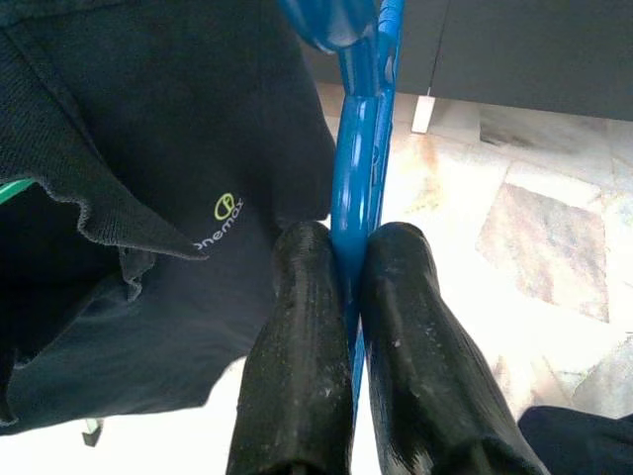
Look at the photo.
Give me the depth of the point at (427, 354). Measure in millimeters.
61 millimeters

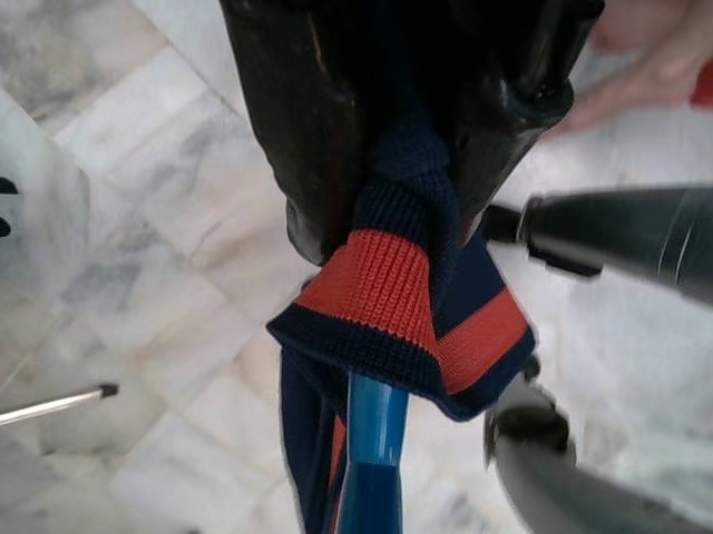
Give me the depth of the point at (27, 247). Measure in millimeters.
927 millimeters

